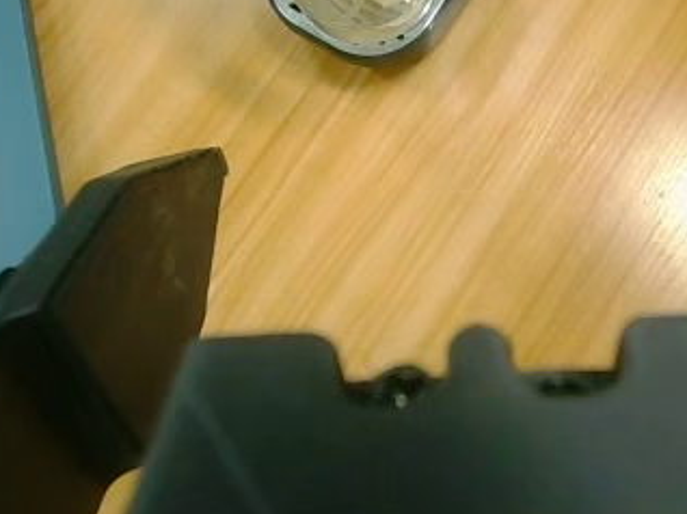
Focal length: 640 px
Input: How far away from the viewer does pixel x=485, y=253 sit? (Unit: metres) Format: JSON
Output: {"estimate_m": 0.276}
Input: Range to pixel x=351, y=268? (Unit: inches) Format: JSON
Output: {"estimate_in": 11.4}
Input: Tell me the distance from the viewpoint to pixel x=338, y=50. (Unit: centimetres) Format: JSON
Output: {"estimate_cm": 28.3}
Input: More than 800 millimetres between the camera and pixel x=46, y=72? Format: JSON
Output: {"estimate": false}
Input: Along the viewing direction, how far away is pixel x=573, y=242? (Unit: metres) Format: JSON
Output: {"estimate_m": 0.267}
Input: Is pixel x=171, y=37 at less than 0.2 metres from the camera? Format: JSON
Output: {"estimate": false}
